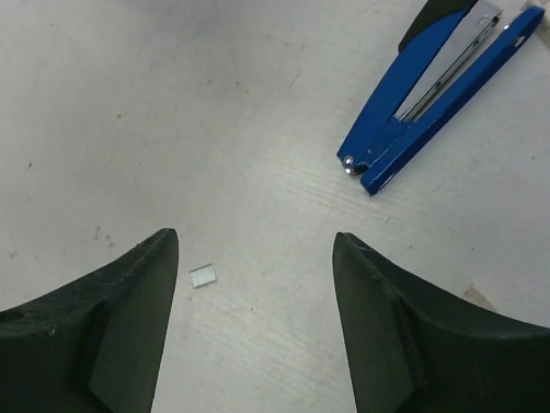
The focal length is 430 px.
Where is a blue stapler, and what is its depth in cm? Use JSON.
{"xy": [404, 112], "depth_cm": 27.3}
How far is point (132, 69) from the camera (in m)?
0.368
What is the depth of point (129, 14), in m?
0.378
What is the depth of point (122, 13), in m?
0.380
